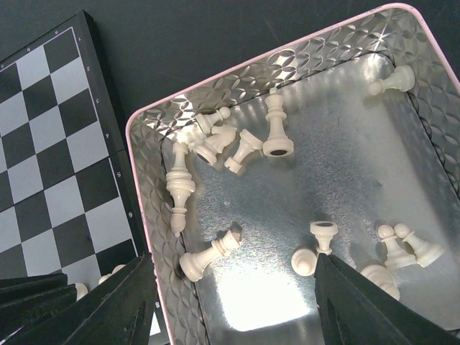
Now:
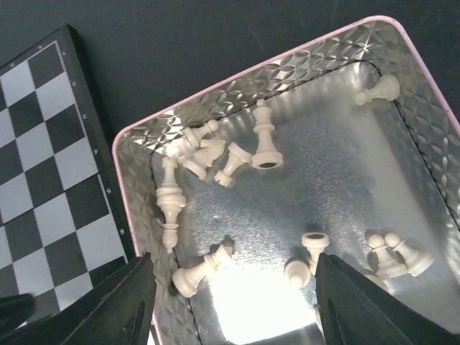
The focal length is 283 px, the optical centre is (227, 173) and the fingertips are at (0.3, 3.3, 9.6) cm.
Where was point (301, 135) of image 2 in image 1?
[312, 124]
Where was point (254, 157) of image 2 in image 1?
[265, 144]
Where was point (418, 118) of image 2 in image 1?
[432, 109]
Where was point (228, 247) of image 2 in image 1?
[235, 233]
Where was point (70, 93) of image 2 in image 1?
[84, 77]
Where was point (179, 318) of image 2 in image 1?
[184, 301]
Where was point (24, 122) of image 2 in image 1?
[38, 105]
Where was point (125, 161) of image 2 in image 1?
[137, 143]
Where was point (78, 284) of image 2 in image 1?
[86, 265]
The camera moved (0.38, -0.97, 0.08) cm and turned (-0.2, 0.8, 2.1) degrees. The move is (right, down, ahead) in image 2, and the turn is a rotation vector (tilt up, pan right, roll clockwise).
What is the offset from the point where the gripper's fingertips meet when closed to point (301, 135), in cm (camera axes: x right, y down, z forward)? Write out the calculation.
Match in image 1: (312, 124)
Lens distortion: small
Without the rotation = (312, 124) rotated by (0.2, -0.8, -2.1) degrees = (306, 120)
Parallax in y = 120 − 135 = -15 px
Pixels from centre = 120 − 173 = -53 px
Depth = (focal length × move down − pixels from centre × move ahead) / parallax = (283 × (-0.97) − (-53) × 0.08) / (-15) = (-274.51 − (-4.24)) / (-15) = -270.27 / (-15) = 18.0 cm
Right of the camera = (x − centre x) × depth / focal length = (301 − 227) × 18.0 / 283 = 4.7 cm
Down from the camera = (y − centre y) × depth / focal length = (135 − 173) × 18.0 / 283 = -2.4 cm
Offset = (right, down, depth) − fingertips = (4.7, -2.4, 18.0) − (0.3, 3.3, 9.6) = (4.4, -5.7, 8.4) cm
If I closed now, would that point be between the fingertips? no
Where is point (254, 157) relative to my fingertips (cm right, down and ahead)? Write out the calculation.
Match in image 1: (265, 144)
Lens distortion: small
Without the rotation = (265, 144) rotated by (0.2, -0.8, -2.1) degrees = (260, 142)
Parallax in y = 142 − 157 = -15 px
Pixels from centre = 142 − 173 = -31 px
Depth = (focal length × move down − pixels from centre × move ahead) / parallax = (283 × (-0.97) − (-31) × 0.08) / (-15) = (-274.51 − (-2.48)) / (-15) = -272.03 / (-15) = 18.1 cm
Right of the camera = (x − centre x) × depth / focal length = (254 − 227) × 18.1 / 283 = 1.7 cm
Down from the camera = (y − centre y) × depth / focal length = (157 − 173) × 18.1 / 283 = -1.0 cm
Offset = (right, down, depth) − fingertips = (1.7, -1.0, 18.1) − (0.3, 3.3, 9.6) = (1.4, -4.3, 8.5) cm
If I closed now, would that point be between the fingertips? no
